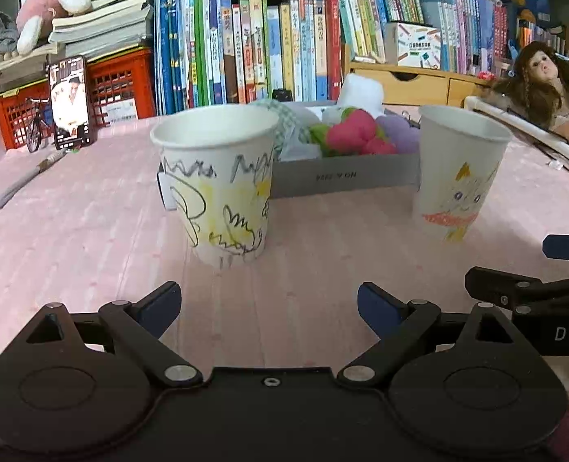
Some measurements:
How far is pixel (30, 157) from me, looking through this camera (cm)?
~39.1 centimetres
ok so pixel (147, 148) and pixel (77, 221), which one is further away from the camera in this shot
pixel (147, 148)
Which has more distance from the camera: pixel (207, 119) or pixel (175, 175)?
pixel (207, 119)
Which is closer to where the photo was taken from, pixel (47, 12) or pixel (292, 247)?
pixel (292, 247)
How far is pixel (77, 221) to pixel (30, 157) (cm)?
~33.1 centimetres
